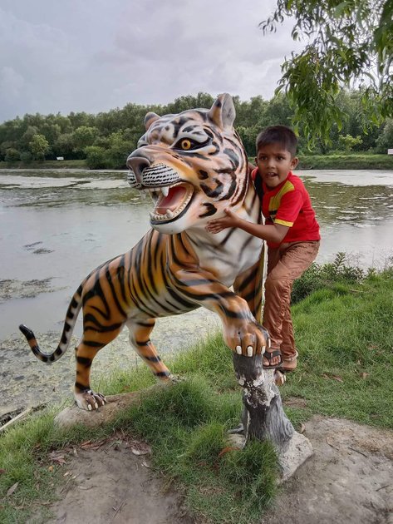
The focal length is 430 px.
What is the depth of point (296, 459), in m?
2.43
